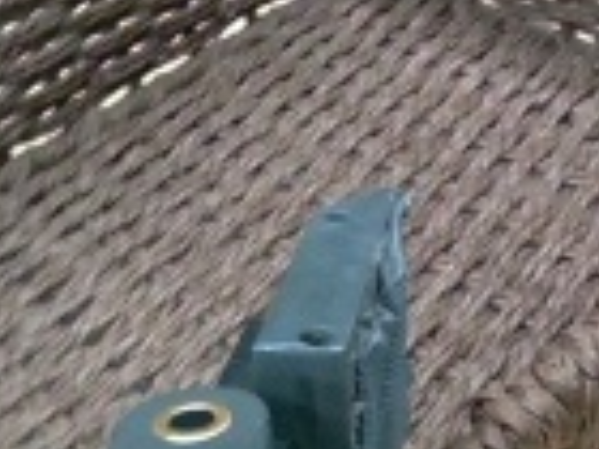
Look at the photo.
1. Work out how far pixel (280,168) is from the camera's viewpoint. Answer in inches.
11.7 in
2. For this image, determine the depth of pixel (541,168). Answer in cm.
26.9 cm
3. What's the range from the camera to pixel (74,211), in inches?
12.0 in
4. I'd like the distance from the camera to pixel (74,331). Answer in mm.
270 mm
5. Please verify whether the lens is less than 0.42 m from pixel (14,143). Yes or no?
Yes
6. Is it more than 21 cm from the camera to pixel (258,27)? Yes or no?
Yes
